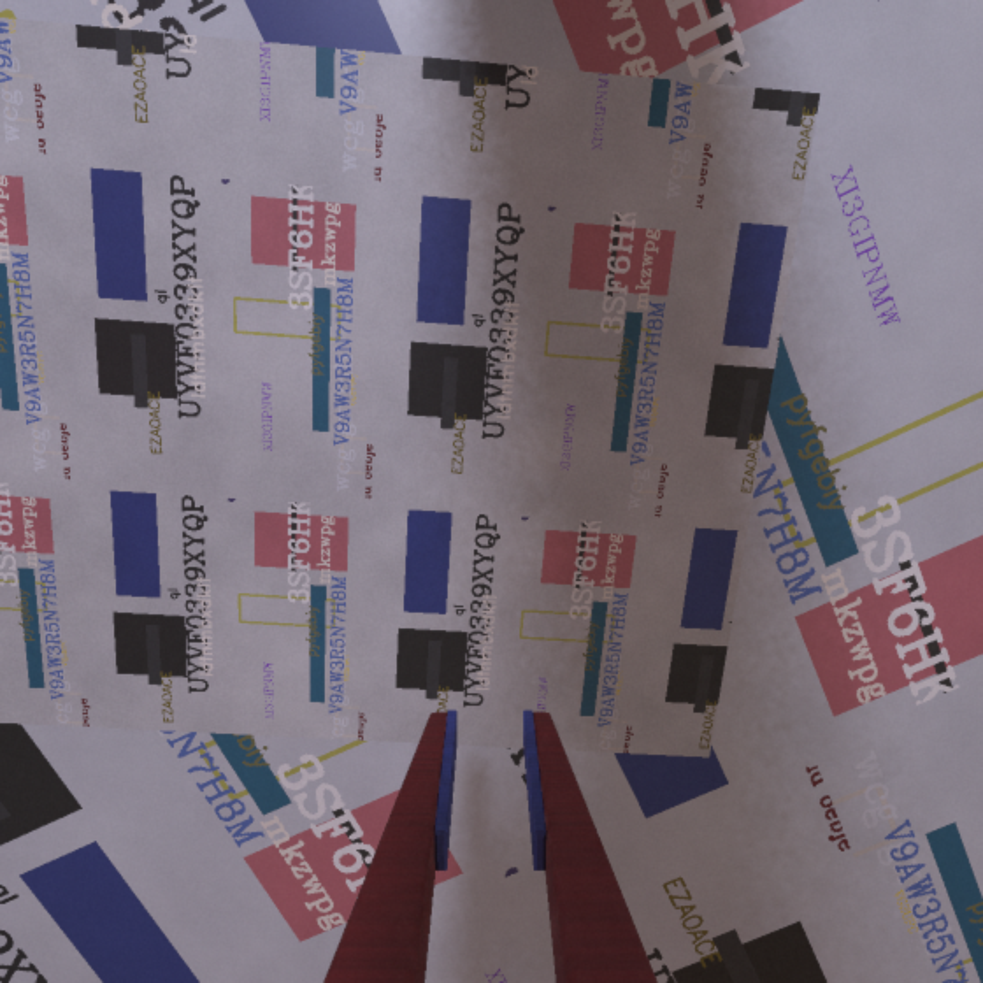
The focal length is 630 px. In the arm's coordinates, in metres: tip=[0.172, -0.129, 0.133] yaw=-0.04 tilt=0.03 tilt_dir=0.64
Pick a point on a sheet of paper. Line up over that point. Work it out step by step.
Sheet of paper: at (380, 387)
Spot straight below the gripper: (485, 604)
Gap right in the picture ≈ -0.032 m
Gap up in the picture ≈ 0.071 m
Picture right, in the arm's axes = (cos(yaw), sin(yaw)) = (cos(-0.04), sin(-0.04)) = (0.999, -0.040)
Picture up, in the arm's axes = (-sin(yaw), cos(yaw)) = (0.040, 0.999)
Move = gap right * picture right + gap up * picture up = -0.032 * (0.999, -0.040) + 0.071 * (0.040, 0.999) = (-0.029, 0.072) m
Target = tip + move = (0.172, -0.129) + (-0.029, 0.072) = (0.143, -0.057) m
Length of the move = sqrt((-0.029)^2 + 0.072^2) = 0.078 m
Lined up already (within 0.02 m)? 0.078 >= 0.02, so no
